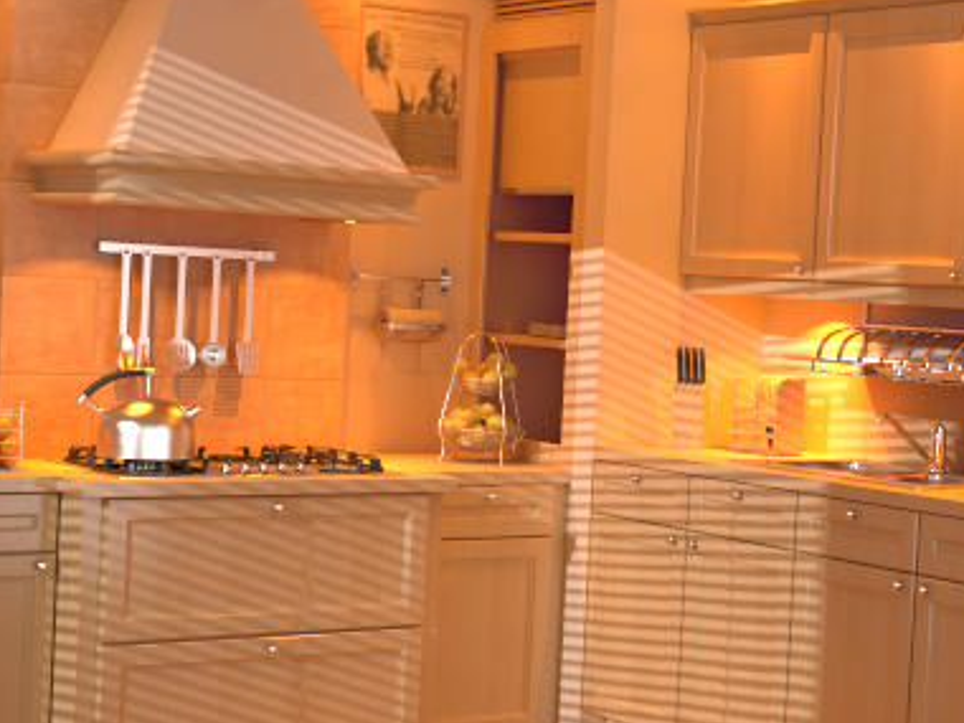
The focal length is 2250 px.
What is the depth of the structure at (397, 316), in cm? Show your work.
Edges: (350, 283), (452, 283)
Actual size ~ 30.1 cm
Apparent size = 452 - 350 = 102 px
Depth = focal length * actual size / apparent size = 2250 * 30.1 / 102 = 664.0 cm
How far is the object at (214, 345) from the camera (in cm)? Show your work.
Edges: (213, 257), (213, 369)
Actual size ~ 30.7 cm
Apparent size = 369 - 257 = 112 px
Depth = focal length * actual size / apparent size = 2250 * 30.7 / 112 = 616.7 cm
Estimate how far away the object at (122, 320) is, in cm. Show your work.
Edges: (124, 249), (126, 369)
Actual size ~ 32.0 cm
Apparent size = sqrt((126 - 124)**2 + (369 - 249)**2) = 120 px
Depth = focal length * actual size / apparent size = 2250 * 32.0 / 120 = 600.0 cm
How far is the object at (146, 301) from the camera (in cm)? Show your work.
Edges: (146, 250), (143, 366)
Actual size ~ 30.9 cm
Apparent size = sqrt((146 - 143)**2 + (366 - 250)**2) = 116 px
Depth = focal length * actual size / apparent size = 2250 * 30.9 / 116 = 599.4 cm
